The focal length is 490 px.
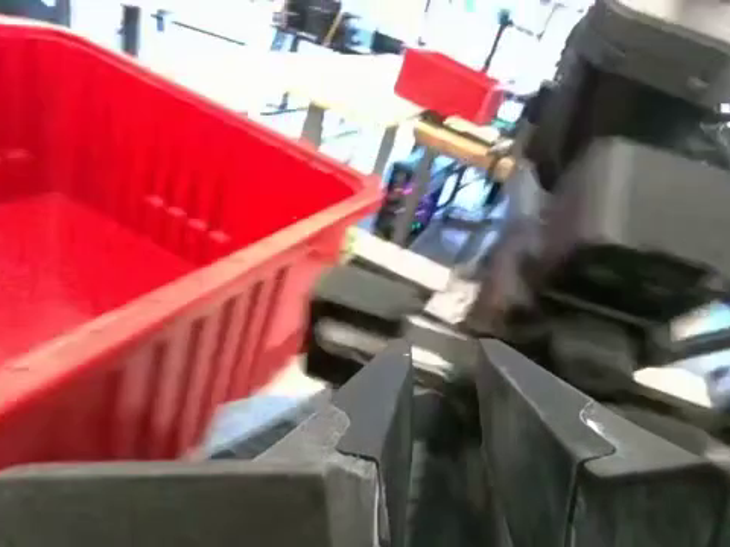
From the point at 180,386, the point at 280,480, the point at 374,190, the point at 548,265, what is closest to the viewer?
the point at 280,480

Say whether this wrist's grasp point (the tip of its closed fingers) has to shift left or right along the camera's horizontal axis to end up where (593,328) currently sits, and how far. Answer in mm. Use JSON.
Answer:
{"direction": "right", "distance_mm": 61}

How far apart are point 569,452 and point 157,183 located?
615 mm

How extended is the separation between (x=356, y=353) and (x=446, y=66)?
2.064 m

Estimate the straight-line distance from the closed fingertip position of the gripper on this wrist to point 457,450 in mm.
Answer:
72

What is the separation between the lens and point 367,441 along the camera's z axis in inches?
2.45

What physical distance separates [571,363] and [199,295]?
19.5 centimetres

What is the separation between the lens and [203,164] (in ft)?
1.870

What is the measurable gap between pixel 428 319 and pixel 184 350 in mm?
187

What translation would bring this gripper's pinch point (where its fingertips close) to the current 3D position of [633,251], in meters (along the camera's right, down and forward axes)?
(0.056, -0.026, 0.022)

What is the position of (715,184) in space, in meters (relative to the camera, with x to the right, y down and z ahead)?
(0.100, -0.025, 0.133)

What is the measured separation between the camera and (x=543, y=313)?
0.165 metres

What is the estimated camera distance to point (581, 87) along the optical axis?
0.183m

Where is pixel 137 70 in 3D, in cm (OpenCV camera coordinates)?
(-24.7, -22.2, 55.4)

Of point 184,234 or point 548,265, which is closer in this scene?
point 548,265

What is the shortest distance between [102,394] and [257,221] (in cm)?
34.0

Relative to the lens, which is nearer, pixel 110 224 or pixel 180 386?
pixel 180 386

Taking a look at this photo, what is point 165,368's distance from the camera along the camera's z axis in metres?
0.291

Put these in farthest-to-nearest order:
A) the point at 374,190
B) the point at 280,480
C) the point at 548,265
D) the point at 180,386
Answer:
the point at 374,190 > the point at 180,386 > the point at 548,265 > the point at 280,480

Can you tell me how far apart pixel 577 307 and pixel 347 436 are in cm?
12.6

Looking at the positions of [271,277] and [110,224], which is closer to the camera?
[271,277]

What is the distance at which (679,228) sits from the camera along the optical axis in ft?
0.426

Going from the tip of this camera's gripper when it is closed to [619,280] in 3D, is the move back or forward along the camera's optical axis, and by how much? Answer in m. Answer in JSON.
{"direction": "forward", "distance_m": 0.038}

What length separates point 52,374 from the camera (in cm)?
20.3

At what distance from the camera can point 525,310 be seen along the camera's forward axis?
0.547ft

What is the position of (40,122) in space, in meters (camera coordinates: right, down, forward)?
(-0.368, -0.172, 0.584)

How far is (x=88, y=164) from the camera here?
0.615 metres
